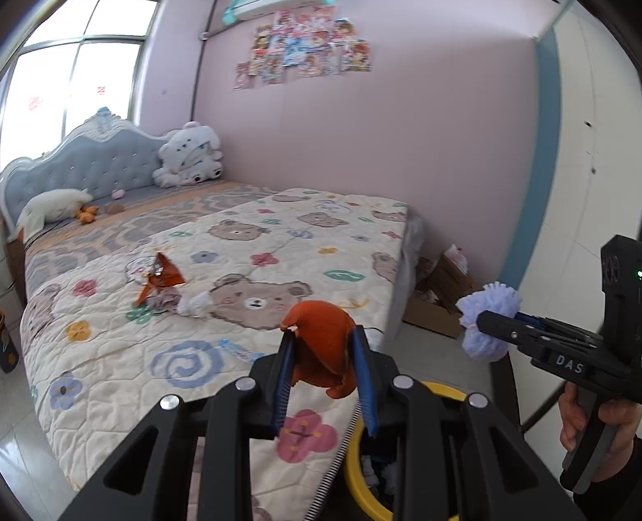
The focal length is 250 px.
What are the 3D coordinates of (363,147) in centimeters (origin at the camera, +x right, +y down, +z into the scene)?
(28.8, -77.3, 158.8)

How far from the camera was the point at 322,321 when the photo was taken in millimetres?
110

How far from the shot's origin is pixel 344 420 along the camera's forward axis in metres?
0.293

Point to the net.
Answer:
(488,300)

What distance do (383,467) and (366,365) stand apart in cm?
52.9

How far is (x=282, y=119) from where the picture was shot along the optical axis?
5.746ft

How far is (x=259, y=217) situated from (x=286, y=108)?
3.766 ft

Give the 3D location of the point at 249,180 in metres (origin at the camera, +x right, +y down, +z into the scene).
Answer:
(-0.625, -0.708, 2.071)

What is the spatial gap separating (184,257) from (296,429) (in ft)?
1.893

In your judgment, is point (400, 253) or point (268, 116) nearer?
point (400, 253)

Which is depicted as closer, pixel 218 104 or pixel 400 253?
pixel 400 253

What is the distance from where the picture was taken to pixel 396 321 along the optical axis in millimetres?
590

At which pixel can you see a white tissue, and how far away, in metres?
(195, 301), 0.424 metres

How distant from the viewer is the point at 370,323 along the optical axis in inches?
19.20

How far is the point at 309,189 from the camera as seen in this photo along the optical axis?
1.839m

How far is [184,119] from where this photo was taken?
2.047 meters

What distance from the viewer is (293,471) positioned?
21.3cm

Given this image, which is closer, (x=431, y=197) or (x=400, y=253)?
(x=400, y=253)

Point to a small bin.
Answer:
(1, 343)

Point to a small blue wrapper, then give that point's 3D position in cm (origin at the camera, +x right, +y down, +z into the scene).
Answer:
(236, 350), at (-13.7, 14.4, 37.3)

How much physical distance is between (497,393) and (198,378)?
1281mm

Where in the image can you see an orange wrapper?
(162,276)

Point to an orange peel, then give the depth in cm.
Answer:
(322,343), 10.7 cm
